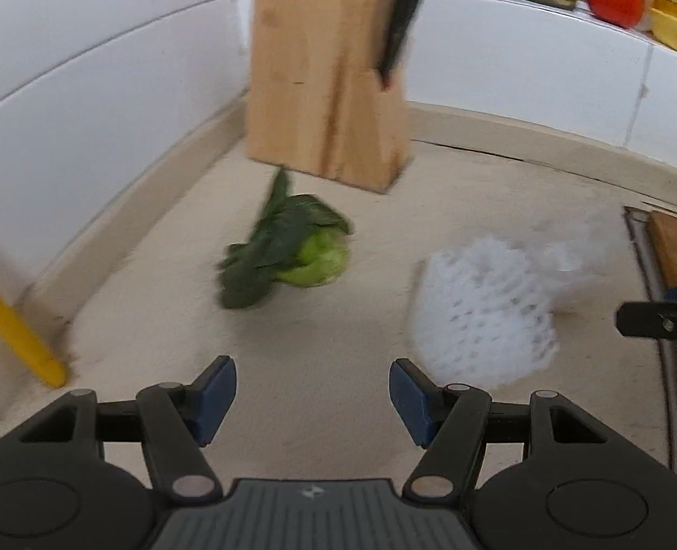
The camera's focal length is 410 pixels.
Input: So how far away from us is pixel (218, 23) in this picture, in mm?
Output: Around 362 millimeters
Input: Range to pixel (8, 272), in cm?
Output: Around 21.3 centimeters
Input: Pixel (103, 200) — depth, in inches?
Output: Around 11.4 inches
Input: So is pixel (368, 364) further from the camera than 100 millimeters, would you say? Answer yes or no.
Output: Yes
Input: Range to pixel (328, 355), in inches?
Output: Around 9.6 inches
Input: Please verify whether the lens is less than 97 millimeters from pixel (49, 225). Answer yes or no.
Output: No
